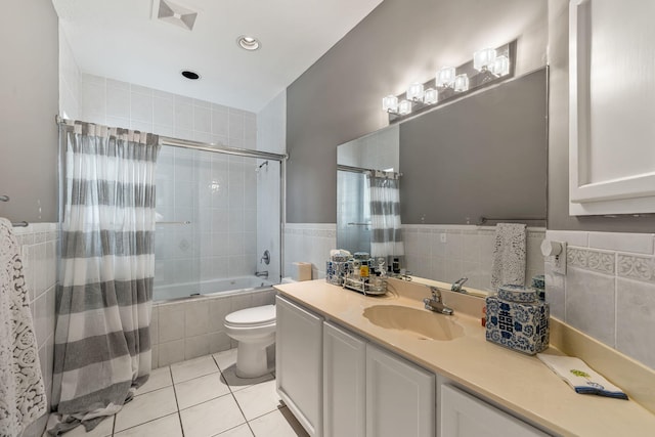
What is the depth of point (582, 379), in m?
0.713
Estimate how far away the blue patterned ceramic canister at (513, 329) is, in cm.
88.4
